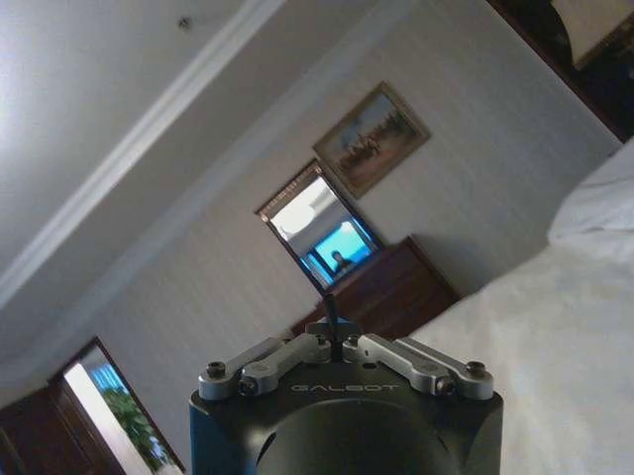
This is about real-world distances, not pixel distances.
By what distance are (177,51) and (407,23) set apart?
1886mm

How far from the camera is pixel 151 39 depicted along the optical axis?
214.8 cm

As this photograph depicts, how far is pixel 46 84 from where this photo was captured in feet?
6.386

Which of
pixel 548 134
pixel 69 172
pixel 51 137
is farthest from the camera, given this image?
pixel 548 134

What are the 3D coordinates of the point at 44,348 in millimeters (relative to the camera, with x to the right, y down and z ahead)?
(-2916, 1171, 4180)

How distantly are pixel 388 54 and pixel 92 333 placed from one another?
13.281ft

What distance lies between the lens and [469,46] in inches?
118.85

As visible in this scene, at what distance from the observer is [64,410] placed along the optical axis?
4.152 meters

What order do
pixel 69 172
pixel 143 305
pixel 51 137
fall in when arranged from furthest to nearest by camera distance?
pixel 143 305 > pixel 69 172 > pixel 51 137

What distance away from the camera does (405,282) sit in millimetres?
2759

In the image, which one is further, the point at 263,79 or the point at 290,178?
the point at 290,178

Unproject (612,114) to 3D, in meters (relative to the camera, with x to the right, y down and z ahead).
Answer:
(2.062, -0.875, 2.652)

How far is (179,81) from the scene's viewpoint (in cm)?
253.6

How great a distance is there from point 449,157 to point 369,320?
144.4 centimetres

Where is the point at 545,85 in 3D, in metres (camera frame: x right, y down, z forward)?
(1.739, -1.166, 2.882)

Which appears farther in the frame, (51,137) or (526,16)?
(526,16)

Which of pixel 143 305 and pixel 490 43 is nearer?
pixel 490 43

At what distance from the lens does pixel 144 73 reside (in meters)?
2.306

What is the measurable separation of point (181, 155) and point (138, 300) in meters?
1.743

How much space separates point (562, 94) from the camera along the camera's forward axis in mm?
2852

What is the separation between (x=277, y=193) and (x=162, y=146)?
1042mm

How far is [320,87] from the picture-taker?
336.0cm

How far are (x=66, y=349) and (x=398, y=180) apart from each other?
155.98 inches
